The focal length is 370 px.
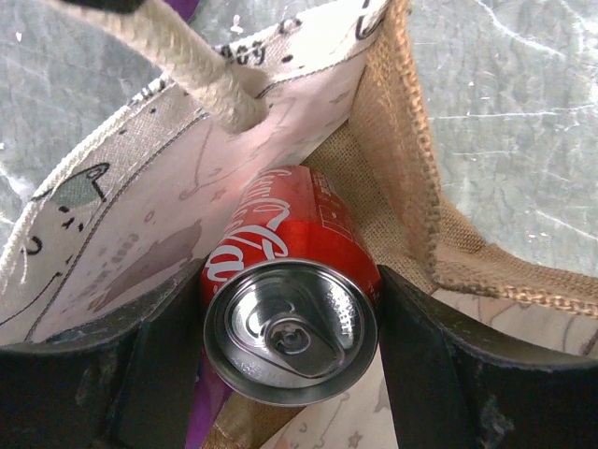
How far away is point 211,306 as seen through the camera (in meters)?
0.109

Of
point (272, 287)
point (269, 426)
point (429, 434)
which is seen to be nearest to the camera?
point (429, 434)

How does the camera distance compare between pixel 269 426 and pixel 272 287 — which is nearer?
pixel 272 287

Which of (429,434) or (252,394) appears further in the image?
(252,394)

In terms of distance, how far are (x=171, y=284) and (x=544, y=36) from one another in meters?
0.252

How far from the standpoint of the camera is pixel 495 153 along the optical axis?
0.224 meters

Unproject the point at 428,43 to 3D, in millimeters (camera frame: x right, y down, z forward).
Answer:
(80, -113, 224)

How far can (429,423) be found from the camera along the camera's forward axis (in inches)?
3.42

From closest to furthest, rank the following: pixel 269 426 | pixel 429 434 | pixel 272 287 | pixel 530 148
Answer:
1. pixel 429 434
2. pixel 272 287
3. pixel 530 148
4. pixel 269 426

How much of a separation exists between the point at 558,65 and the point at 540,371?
23.9 cm

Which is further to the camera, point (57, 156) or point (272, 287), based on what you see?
point (57, 156)

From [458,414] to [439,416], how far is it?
0.011 metres

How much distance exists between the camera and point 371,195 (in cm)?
22.3

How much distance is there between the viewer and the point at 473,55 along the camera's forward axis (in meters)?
0.222

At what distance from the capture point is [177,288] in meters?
0.109

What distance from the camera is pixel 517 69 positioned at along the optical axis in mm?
220

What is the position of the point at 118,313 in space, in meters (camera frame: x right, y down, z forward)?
(-0.044, 0.021, 0.089)

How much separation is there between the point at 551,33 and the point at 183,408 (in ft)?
0.902

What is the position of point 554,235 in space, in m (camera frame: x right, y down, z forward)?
(0.158, 0.005, 0.223)

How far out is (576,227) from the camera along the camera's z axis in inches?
8.74

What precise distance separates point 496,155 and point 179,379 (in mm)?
215

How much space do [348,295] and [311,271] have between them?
14mm

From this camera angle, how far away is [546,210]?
0.223 m
